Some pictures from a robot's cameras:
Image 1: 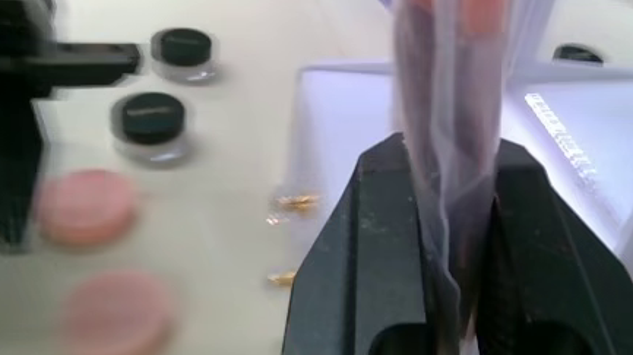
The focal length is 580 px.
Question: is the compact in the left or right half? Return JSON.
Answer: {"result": "left"}

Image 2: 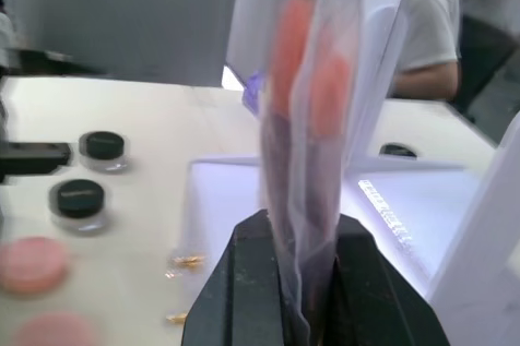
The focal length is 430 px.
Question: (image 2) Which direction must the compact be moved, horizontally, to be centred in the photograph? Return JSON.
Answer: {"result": "right"}

